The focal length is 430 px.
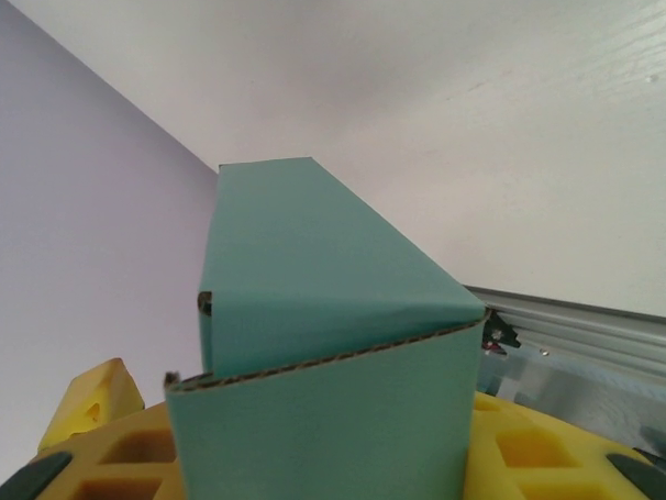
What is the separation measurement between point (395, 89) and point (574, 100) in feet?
0.319

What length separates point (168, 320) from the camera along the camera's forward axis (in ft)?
2.294

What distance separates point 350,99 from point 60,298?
54.8cm

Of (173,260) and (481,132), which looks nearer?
(481,132)

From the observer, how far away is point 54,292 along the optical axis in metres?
0.610

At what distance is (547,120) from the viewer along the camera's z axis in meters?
0.193

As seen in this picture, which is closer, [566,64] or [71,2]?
[566,64]

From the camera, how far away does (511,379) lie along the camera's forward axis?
59.5 cm

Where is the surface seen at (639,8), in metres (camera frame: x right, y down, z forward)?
(0.097, -0.077, 0.133)

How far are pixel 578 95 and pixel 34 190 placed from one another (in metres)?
0.678

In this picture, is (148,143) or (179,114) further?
(148,143)

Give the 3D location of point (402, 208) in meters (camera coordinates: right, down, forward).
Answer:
(0.061, -0.037, 0.375)

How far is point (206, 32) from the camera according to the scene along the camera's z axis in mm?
316

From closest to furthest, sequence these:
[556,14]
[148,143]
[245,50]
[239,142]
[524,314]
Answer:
[556,14]
[245,50]
[524,314]
[239,142]
[148,143]

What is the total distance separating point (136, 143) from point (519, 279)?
23.20 inches

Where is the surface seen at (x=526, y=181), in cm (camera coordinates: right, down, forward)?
(11.0, -3.9, 24.1)

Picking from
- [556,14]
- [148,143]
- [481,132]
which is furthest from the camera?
[148,143]

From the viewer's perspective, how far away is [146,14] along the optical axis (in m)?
0.351

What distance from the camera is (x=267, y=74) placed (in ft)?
1.036

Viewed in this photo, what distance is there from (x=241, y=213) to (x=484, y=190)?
227 millimetres

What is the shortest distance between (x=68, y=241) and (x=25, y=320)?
12.0cm

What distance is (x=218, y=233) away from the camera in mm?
71

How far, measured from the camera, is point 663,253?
222 mm
